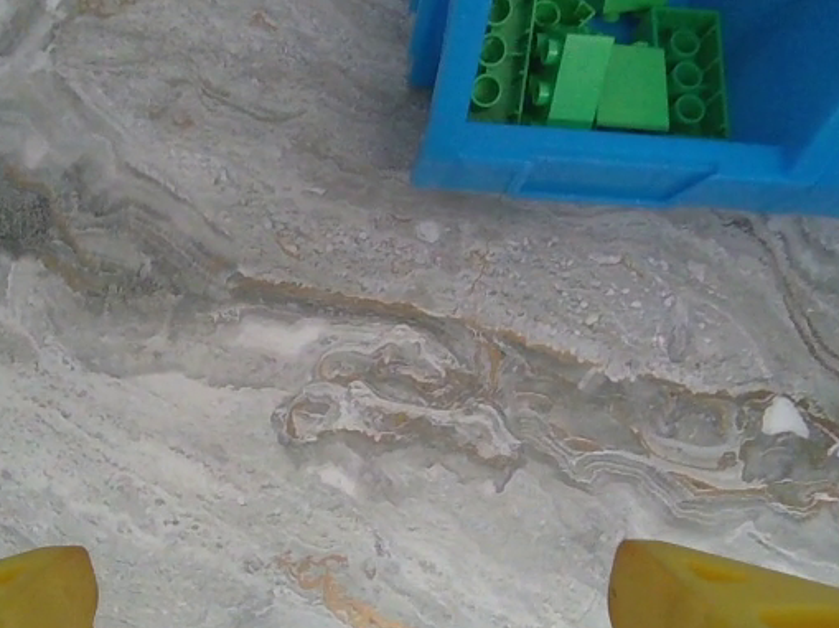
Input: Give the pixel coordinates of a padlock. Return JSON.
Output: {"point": null}
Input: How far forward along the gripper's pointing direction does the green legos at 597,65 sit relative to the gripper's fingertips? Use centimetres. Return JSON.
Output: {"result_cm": 20.6}
